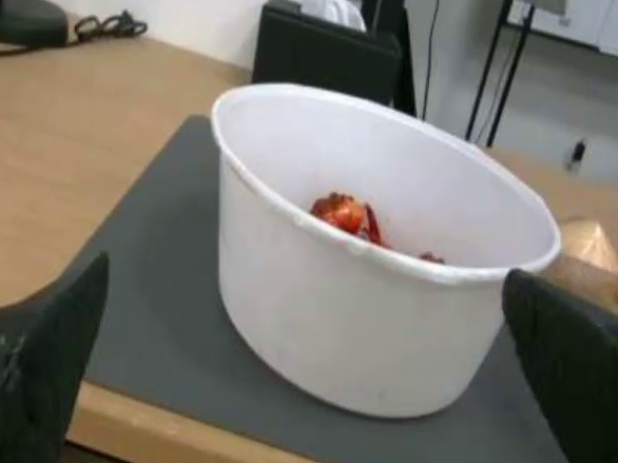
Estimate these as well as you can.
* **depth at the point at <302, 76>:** 29.3 in
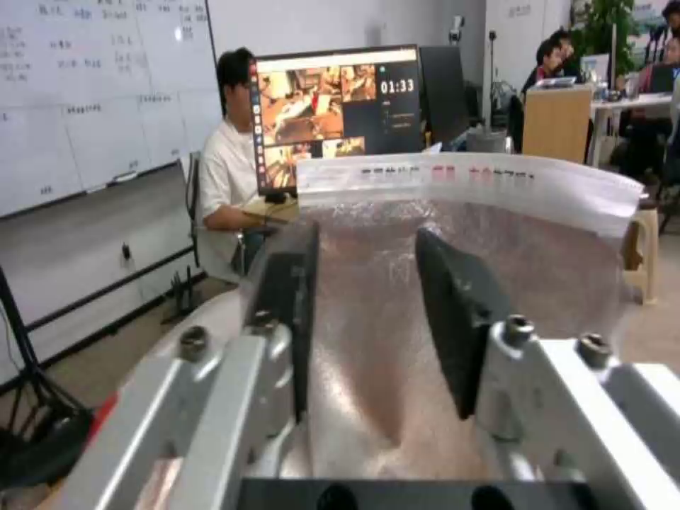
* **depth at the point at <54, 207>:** 84.6 in
